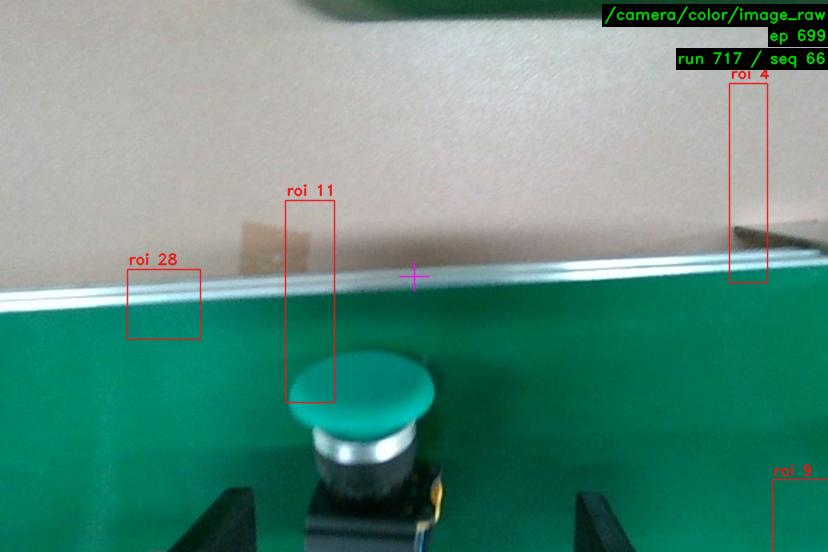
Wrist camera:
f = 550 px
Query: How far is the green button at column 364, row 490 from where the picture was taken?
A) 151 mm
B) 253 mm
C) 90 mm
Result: A)
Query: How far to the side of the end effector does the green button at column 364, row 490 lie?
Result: 15 mm left.
